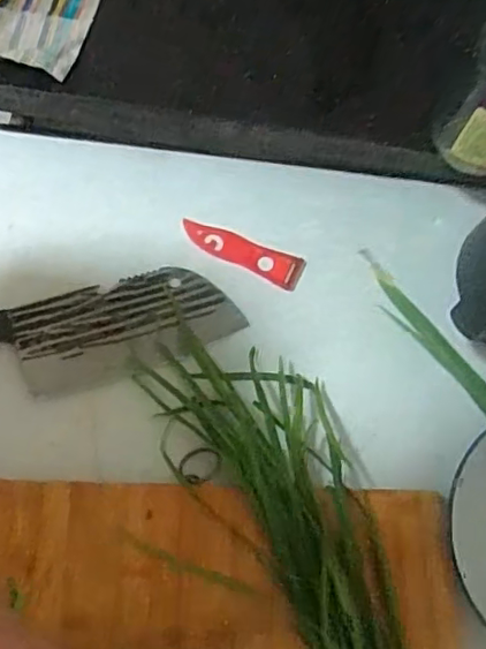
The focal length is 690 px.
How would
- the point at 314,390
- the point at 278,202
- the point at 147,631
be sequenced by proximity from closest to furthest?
the point at 147,631 → the point at 314,390 → the point at 278,202

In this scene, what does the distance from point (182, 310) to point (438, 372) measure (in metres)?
0.199

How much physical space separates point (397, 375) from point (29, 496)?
0.280 meters

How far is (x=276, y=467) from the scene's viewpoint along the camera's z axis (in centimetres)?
47.8

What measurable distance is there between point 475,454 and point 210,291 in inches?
9.21

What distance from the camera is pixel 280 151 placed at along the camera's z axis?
1.952 ft

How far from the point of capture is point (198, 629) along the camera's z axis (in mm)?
433

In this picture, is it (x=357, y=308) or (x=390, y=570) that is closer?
(x=390, y=570)

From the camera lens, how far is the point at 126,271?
1.827 ft

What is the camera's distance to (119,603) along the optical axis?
17.16 inches

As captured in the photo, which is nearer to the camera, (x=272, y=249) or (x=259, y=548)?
(x=259, y=548)

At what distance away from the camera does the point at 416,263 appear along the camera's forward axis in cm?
59.9

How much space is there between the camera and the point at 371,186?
0.615 m

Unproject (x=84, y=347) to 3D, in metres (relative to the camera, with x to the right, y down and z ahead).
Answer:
(-0.122, 0.018, 0.520)

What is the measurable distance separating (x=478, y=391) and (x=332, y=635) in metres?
0.202

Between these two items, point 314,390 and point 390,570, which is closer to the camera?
point 390,570

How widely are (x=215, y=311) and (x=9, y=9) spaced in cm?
30.2

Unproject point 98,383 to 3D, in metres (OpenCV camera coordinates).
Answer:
(-0.110, 0.045, 0.512)

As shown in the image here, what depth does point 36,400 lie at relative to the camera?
0.502 metres

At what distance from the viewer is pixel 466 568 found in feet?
1.567

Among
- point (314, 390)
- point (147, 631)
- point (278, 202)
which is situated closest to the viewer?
point (147, 631)

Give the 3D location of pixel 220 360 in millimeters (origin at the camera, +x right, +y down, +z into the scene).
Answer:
(-18, 28, 531)

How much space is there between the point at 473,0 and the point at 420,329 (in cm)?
36.3
